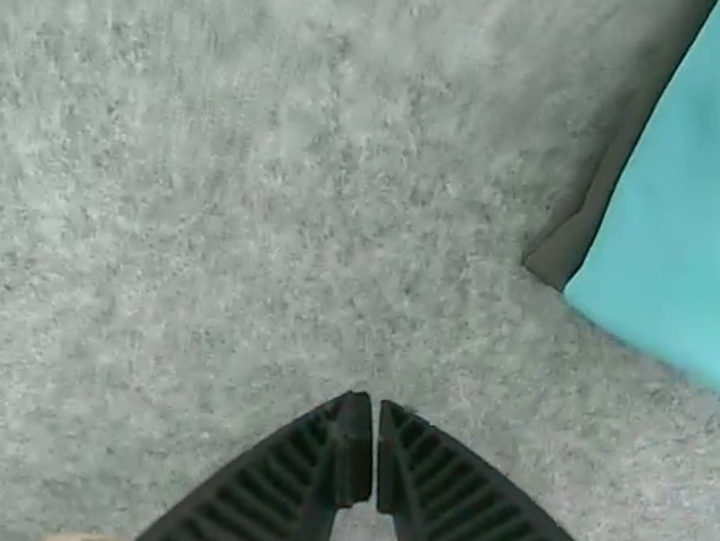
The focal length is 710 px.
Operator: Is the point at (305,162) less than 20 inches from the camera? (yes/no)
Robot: yes
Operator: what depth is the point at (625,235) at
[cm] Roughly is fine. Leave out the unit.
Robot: 22
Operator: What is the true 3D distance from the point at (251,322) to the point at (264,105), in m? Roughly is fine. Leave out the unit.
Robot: 0.07
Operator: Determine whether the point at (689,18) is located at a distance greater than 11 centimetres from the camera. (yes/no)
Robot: yes
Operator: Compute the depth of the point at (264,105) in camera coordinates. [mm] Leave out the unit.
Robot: 239
